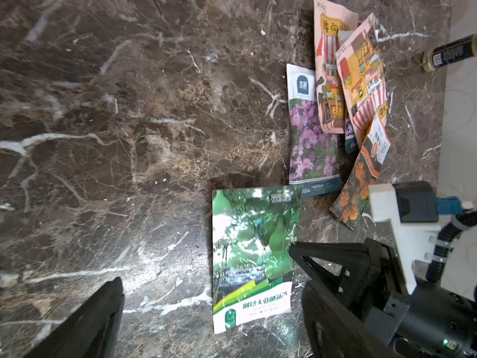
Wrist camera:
In image coordinates, the purple-flower packet located at (313, 146) lies on the following side of the gripper: right.
To avoid the orange marigold packet located at (359, 174), the gripper should sidestep left.
